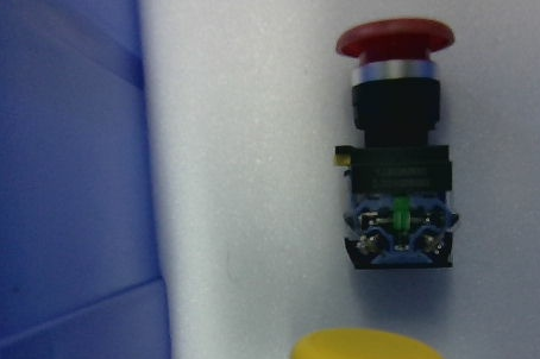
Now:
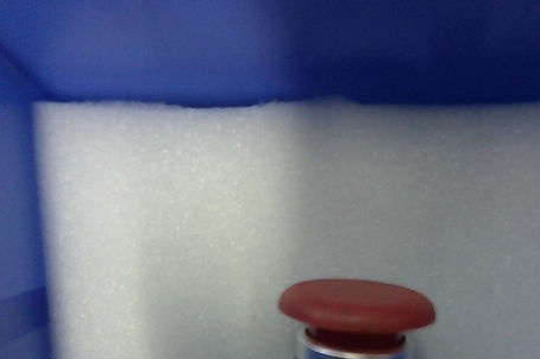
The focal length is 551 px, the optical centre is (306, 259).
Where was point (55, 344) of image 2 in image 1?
[150, 105]
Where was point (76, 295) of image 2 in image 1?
[166, 65]
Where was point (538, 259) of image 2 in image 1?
[532, 18]
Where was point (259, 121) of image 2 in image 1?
out of view
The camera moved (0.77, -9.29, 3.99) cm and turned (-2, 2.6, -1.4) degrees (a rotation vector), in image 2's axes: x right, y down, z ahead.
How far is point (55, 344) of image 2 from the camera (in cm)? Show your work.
Same point in image 1: (150, 105)
Lens distortion: small
With the camera's turn undone = (150, 105) rotated by (2, -2.6, 1.4) degrees = (125, 78)
Shift in y = 78 - 344 = -266 px
Pixels from centre = 78 - 259 = -181 px
Depth = (focal length × move down - pixels from centre × move ahead) / shift = (551 × (-9.29) - (-181) × 3.99) / (-266) = (-5118.79 - (-722.19)) / (-266) = -4396.6 / (-266) = 16.5 cm
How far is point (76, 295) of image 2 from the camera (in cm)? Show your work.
Same point in image 1: (166, 65)
Lens distortion: small
With the camera's turn undone = (166, 65) rotated by (2, -2.6, 1.4) degrees = (142, 37)
Shift in y = 37 - 295 = -258 px
Pixels from centre = 37 - 259 = -222 px
Depth = (focal length × move down - pixels from centre × move ahead) / shift = (551 × (-9.29) - (-222) × 3.99) / (-258) = (-5118.79 - (-885.78)) / (-258) = -4233.01 / (-258) = 16.4 cm
